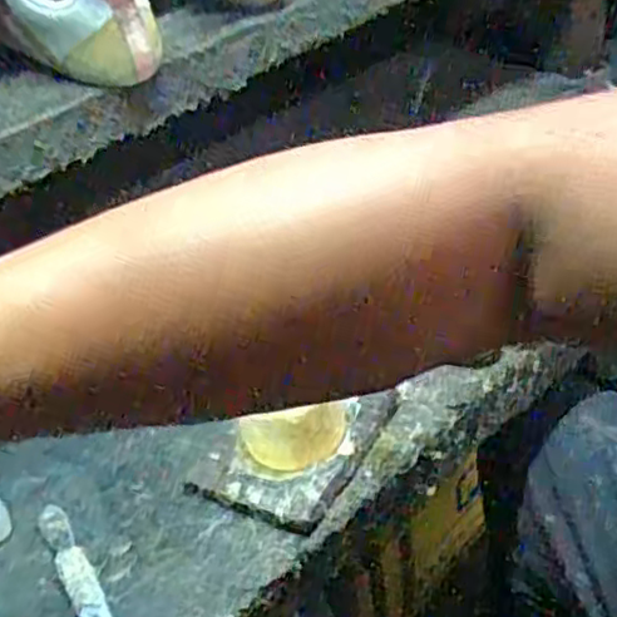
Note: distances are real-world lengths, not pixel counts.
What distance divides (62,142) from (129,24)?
8.6cm

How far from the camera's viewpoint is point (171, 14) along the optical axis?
59.9cm

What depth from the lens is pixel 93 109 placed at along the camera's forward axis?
55.5 centimetres

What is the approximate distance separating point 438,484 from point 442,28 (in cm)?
42.1

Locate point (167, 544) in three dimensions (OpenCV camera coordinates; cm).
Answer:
(-8.6, 14.6, 51.1)

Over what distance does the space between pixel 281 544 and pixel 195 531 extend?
5.9cm

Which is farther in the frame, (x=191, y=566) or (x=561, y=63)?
(x=561, y=63)

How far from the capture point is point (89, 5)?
0.512 m

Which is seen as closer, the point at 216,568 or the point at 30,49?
the point at 216,568

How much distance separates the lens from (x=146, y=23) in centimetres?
54.0

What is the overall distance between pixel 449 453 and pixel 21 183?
32.7 centimetres

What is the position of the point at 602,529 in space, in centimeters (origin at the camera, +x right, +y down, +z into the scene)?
(21.2, 15.9, 56.7)

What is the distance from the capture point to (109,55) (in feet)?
1.771

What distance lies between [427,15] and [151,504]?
0.465 metres

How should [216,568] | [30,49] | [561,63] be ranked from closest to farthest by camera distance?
[216,568] → [30,49] → [561,63]

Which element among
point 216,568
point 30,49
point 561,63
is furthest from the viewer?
point 561,63

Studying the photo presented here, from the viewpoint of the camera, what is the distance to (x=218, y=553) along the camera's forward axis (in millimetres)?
497

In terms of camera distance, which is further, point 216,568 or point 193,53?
point 193,53

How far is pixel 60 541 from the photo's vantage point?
20.64 inches

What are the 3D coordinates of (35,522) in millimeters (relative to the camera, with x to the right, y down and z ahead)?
(-172, 136, 535)

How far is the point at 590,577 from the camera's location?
56.3 centimetres

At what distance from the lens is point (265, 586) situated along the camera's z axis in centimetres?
47.6

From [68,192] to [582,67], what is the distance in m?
0.545
